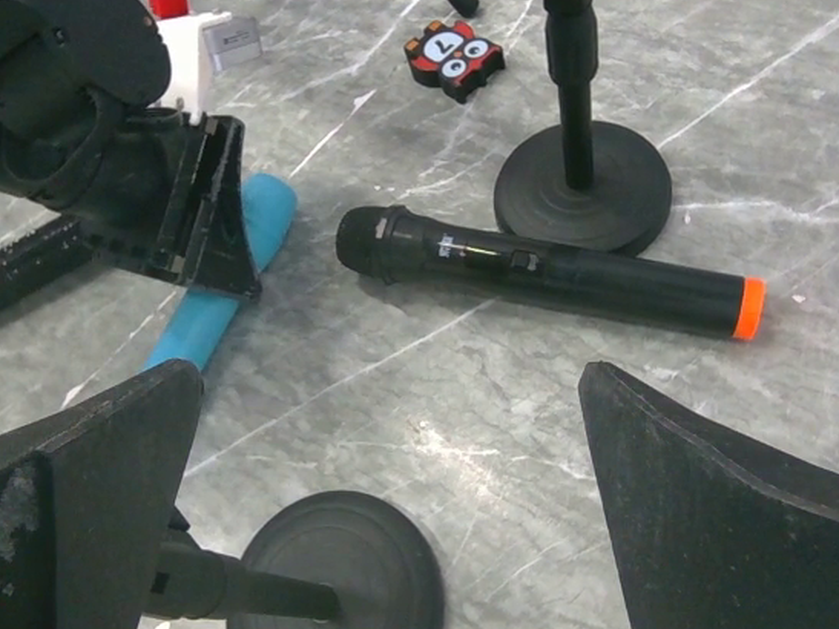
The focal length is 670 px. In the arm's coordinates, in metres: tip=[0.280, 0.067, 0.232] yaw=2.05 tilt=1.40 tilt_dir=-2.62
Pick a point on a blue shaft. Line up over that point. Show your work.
Blue shaft: pixel (201, 318)
Spot straight below the gripper: (511, 547)
Gap right in the image ≈ -0.180 m
Gap up in the image ≈ 0.139 m
Image right, in the arm's axes = (cos(yaw), sin(yaw)) = (cos(2.05), sin(2.05)) = (-0.461, 0.887)
Image up, in the arm's axes = (-sin(yaw), cos(yaw)) = (-0.887, -0.461)
Move = gap right * image right + gap up * image up = -0.180 * (-0.461, 0.887) + 0.139 * (-0.887, -0.461) = (-0.040, -0.224) m
Goal = tip + move = (0.280, 0.067) + (-0.040, -0.224) = (0.240, -0.157) m
Length of the move = sqrt((-0.040)^2 + (-0.224)^2) = 0.228 m
Lined up before moving (within 0.02 m)? 0.228 >= 0.02, so no
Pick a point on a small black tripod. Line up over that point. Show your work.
Small black tripod: pixel (591, 204)
Spot straight below the gripper: (511, 547)
Gap right in the image ≈ 0.065 m
Gap up in the image ≈ 0.192 m
Image right, in the arm's axes = (cos(yaw), sin(yaw)) = (cos(2.05), sin(2.05)) = (-0.461, 0.887)
Image up, in the arm's axes = (-sin(yaw), cos(yaw)) = (-0.887, -0.461)
Move = gap right * image right + gap up * image up = 0.065 * (-0.461, 0.887) + 0.192 * (-0.887, -0.461) = (-0.200, -0.031) m
Goal = tip + move = (0.280, 0.067) + (-0.200, -0.031) = (0.080, 0.036) m
Length of the move = sqrt((-0.200)^2 + (-0.031)^2) = 0.202 m
Lined up before moving (within 0.02 m)? 0.202 >= 0.02, so no
